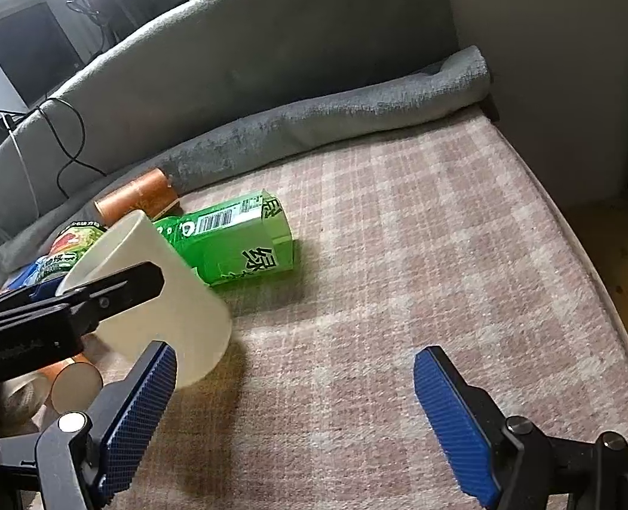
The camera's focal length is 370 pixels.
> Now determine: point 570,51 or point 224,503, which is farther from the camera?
point 570,51
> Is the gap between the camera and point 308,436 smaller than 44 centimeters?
yes
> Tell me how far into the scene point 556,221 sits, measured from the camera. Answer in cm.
20.4
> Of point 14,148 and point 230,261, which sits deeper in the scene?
point 14,148
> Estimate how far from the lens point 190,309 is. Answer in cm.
19.4
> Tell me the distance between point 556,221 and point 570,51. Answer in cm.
28.2
